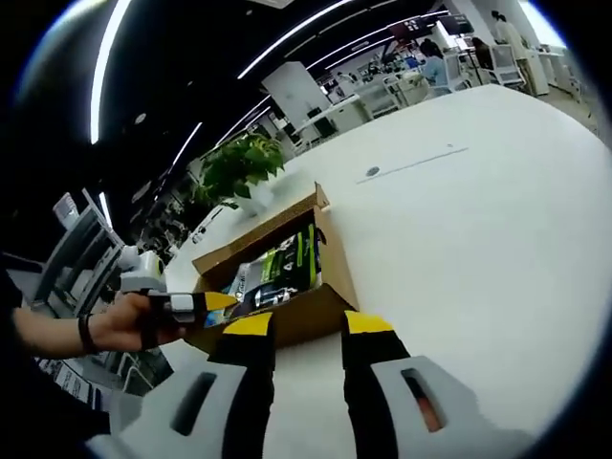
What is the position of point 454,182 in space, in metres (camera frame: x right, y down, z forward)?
(0.256, -0.076, 0.275)

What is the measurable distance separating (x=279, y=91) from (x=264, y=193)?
5.409 m

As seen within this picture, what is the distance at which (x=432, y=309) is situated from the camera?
0.172 m

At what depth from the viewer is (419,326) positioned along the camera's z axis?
16.8 centimetres

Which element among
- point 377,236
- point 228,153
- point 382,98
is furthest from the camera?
point 382,98

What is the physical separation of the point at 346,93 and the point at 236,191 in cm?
519.4

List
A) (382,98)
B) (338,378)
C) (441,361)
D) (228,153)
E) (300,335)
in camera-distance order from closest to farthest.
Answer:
1. (441,361)
2. (338,378)
3. (300,335)
4. (228,153)
5. (382,98)

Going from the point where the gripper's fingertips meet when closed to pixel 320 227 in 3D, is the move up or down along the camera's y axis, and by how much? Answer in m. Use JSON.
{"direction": "up", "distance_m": 0.054}

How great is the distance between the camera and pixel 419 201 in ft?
0.993

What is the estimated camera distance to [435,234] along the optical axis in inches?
9.33

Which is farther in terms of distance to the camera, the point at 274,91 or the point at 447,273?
the point at 274,91

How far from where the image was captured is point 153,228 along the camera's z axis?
4.720 meters

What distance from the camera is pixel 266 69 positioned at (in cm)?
411.7

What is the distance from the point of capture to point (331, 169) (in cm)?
65.6

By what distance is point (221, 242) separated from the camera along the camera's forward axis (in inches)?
31.27

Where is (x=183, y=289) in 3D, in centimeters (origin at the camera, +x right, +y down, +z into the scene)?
(-50.1, 25.7, 67.8)

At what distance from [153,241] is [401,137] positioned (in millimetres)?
6333

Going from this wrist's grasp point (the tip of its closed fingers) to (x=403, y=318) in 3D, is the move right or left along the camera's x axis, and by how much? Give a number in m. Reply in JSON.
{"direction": "right", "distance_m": 0.095}

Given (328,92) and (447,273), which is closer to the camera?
(447,273)

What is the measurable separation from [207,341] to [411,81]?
3110mm

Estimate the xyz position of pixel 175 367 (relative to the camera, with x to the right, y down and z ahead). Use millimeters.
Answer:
(-321, 347, 321)

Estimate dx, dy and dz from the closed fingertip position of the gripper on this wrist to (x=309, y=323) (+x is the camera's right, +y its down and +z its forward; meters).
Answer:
(-0.008, 0.056, 0.084)

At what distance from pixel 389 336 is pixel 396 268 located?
0.182 metres

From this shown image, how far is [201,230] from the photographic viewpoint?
1.245m

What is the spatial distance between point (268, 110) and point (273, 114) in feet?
0.634

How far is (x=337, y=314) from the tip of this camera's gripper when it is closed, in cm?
8.8

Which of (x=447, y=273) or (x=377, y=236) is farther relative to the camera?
(x=377, y=236)
